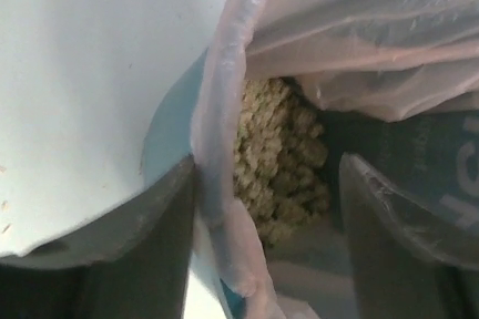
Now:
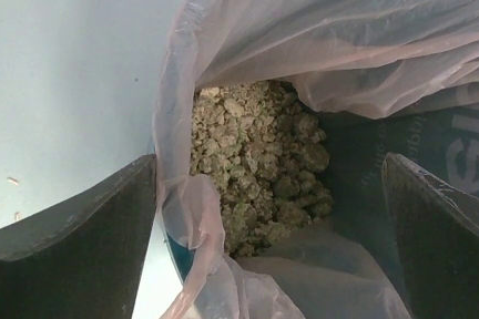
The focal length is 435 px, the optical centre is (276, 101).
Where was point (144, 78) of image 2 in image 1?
[139, 64]
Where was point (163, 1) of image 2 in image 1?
out of view
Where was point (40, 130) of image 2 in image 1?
[29, 117]
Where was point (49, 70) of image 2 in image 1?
[39, 54]
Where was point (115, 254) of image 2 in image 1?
on the gripper
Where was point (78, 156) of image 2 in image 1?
[69, 145]
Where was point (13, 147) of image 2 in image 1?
[1, 135]
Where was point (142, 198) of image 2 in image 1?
on the gripper
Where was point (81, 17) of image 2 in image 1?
out of view
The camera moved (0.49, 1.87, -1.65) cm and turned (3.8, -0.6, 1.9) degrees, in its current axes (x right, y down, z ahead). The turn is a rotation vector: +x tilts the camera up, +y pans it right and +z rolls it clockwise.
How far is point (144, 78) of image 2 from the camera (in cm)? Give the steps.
Same point in image 1: (139, 64)
Lens distortion: small
With the camera's turn undone = (139, 64) rotated by (-3.8, 0.6, -1.9) degrees = (144, 97)
Parallax in y = 97 - 78 = 19 px
Pixels from centre = 97 - 101 = -4 px
Depth = (focal length · move down - pixels from centre · move ahead) / parallax = (435 · 1.87 - (-4) · (-1.65)) / 19 = (813.45 - 6.6) / 19 = 806.85 / 19 = 42.5 cm
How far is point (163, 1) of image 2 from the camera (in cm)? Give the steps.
Same point in image 1: out of view, so can't triangulate
Depth ≈ 44.1 cm
